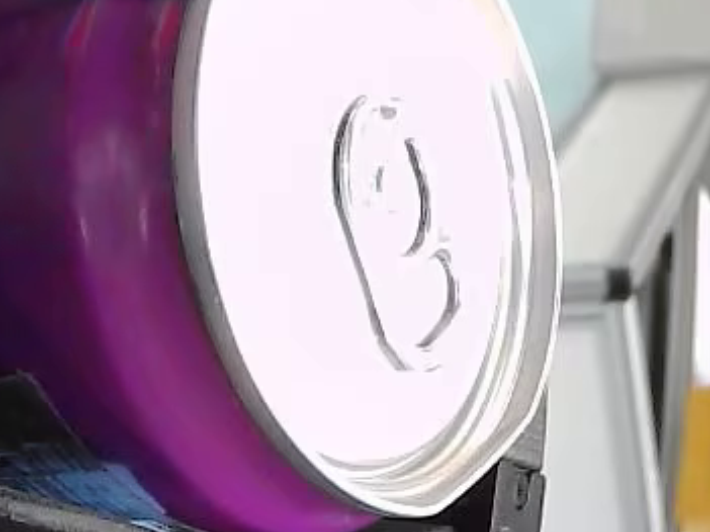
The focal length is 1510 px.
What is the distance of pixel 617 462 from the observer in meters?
1.23

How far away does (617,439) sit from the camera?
1.22m

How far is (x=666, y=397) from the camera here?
136.7 cm

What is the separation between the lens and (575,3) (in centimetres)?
153.6

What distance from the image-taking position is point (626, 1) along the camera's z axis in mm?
1577

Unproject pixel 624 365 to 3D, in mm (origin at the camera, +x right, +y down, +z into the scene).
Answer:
(222, 84, 1216)

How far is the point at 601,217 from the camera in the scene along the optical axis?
4.314 feet

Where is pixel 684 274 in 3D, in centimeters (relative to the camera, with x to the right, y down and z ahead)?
(31.6, 1.0, 139.8)

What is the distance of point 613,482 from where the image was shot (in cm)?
123.0

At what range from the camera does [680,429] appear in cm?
135.5

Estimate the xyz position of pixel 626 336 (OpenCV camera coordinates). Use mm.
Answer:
(223, 60, 1213)

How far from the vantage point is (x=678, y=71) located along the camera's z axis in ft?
5.10
